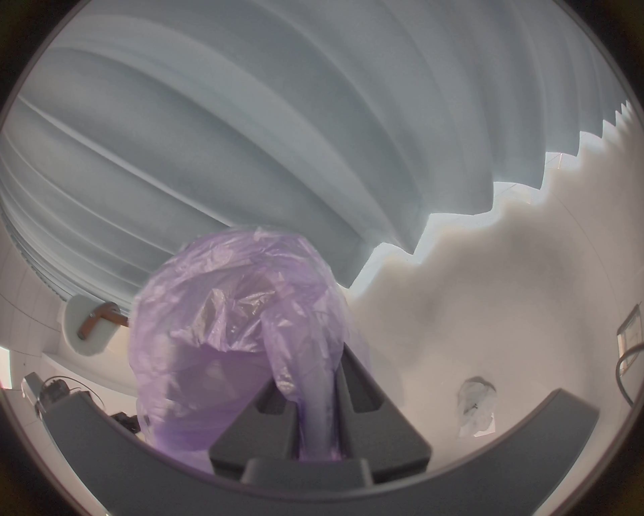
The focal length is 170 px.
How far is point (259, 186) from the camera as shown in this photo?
0.968ft

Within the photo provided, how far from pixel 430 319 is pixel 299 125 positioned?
0.458 metres

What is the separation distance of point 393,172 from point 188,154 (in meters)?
0.353

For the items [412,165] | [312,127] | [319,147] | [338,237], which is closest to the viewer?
[312,127]

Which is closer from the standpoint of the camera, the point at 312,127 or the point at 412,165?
the point at 312,127

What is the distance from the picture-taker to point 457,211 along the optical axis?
14.97 inches

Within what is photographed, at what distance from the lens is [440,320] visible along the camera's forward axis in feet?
1.114

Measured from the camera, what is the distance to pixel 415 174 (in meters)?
0.324

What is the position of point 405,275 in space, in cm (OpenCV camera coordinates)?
(23.2, 4.8, 45.0)

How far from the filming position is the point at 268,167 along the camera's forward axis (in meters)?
0.289

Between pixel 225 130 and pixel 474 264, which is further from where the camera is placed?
pixel 474 264

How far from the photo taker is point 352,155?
21.7 cm

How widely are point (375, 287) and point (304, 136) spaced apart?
433mm

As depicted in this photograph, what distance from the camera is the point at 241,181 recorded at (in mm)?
276

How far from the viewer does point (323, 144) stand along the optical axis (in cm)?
19.7

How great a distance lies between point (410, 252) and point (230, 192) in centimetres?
44.5

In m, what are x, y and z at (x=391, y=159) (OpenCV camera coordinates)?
(0.121, -0.170, 0.263)

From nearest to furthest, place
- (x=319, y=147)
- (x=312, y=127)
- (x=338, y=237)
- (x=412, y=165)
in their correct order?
(x=312, y=127) < (x=319, y=147) < (x=412, y=165) < (x=338, y=237)

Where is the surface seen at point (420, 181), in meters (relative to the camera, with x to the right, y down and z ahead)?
(0.225, -0.174, 0.341)

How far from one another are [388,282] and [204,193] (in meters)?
0.490

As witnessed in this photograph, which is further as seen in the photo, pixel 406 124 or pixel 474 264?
pixel 474 264

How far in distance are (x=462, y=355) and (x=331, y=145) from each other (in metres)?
0.461

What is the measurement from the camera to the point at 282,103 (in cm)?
15.0
